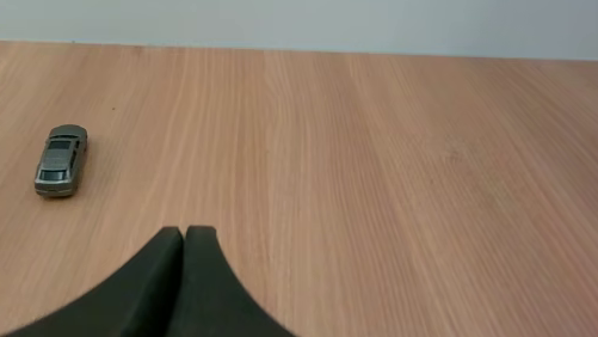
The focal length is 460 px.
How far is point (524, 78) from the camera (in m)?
0.446
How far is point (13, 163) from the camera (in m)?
0.329
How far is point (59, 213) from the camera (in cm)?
29.1
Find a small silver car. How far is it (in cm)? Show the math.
Position in the image: (61, 165)
Endpoints: (42, 156), (83, 166)
Span in the image = sqrt((83 - 42)**2 + (166 - 156)**2) = 42 px
Real span ~ 2.6 cm
Depth = focal length * real span / span in the image = 460 * 2.6 / 42 = 28.5 cm
